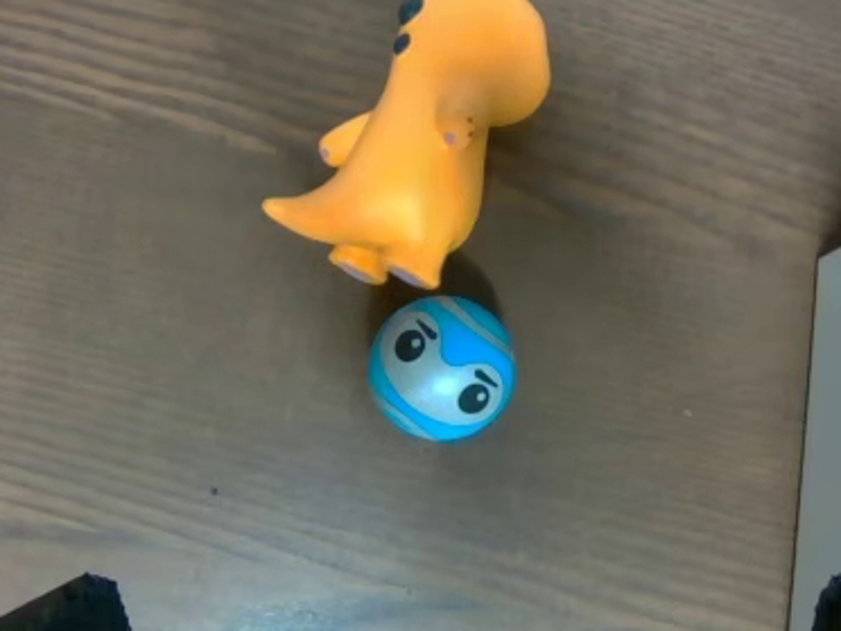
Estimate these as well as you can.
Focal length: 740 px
To align with the gripper, the orange dinosaur toy at (394, 209) must be shifted in the image frame to the right.
The vertical direction in the picture that takes the orange dinosaur toy at (394, 209) to the blue face ball at (444, 365) is down.
